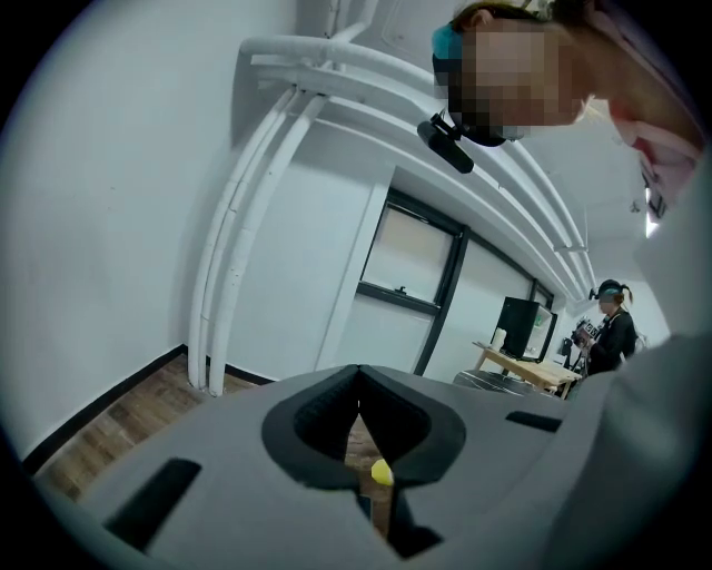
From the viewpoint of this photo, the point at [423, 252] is 5 feet away.
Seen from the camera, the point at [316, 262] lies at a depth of 3 feet.
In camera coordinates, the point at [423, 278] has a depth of 5 feet.
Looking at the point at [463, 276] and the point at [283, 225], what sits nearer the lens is the point at [283, 225].
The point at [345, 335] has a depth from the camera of 5 feet.
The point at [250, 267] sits 3 feet from the camera.
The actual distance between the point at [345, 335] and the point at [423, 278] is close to 3 feet.
